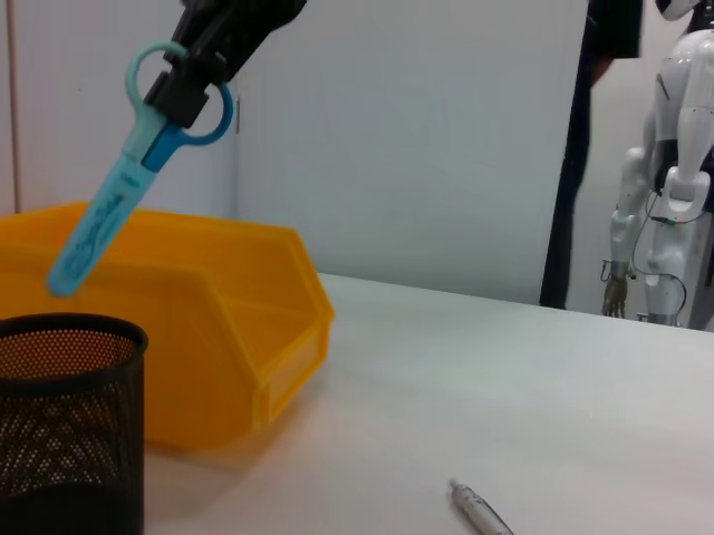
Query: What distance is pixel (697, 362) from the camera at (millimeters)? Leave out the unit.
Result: 635
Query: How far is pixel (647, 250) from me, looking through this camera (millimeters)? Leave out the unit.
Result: 1960
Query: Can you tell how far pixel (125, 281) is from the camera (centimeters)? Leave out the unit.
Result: 39.0
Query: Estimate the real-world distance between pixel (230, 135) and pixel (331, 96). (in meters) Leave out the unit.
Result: 0.140
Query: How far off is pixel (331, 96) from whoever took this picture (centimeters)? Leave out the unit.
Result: 83.1
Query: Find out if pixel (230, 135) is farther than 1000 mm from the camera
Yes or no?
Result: no
